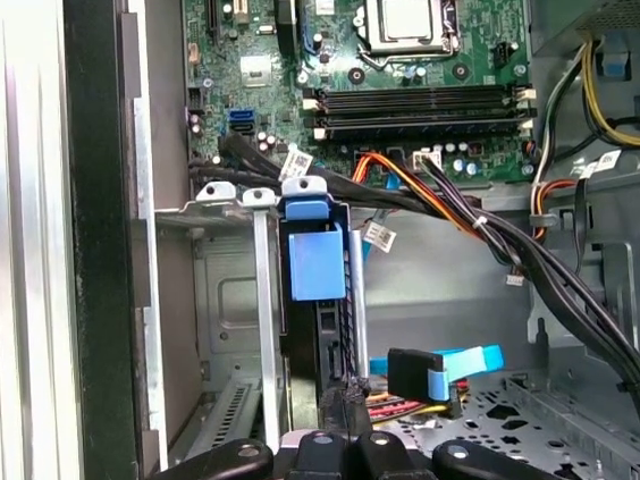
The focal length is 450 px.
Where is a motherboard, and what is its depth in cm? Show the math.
Position in the image: (339, 57)
Edge pixels: (187, 69), (528, 69)
Span in pixels = 528 − 187 = 341 px
Real span ≈ 24.2 cm
Depth = focal length × real span / span in pixels = 450 × 24.2 / 341 = 31.9 cm
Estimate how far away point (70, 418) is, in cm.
32.5
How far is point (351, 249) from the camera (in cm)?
18.5
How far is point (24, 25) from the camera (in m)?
0.33
